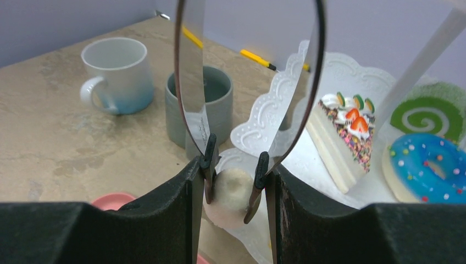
To wedge a folded napkin into the gap between the blue donut and the white mug, which side of the blue donut should it go against, from the camera's view: right or left?
A: right B: left
B
Of the white mug or the blue donut, which one would someone be wrong to call the one on the right in this photo?
A: the blue donut B: the white mug
B
